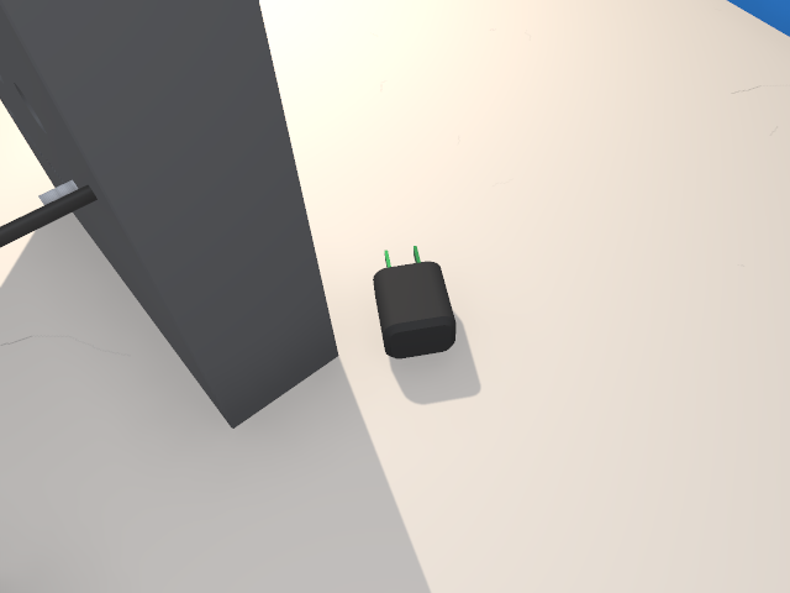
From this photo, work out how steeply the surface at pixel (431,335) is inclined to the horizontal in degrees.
90 degrees
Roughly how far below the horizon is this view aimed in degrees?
51 degrees
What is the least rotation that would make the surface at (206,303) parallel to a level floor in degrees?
90 degrees
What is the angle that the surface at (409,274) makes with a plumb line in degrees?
90 degrees
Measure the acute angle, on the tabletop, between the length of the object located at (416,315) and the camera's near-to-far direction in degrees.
5 degrees
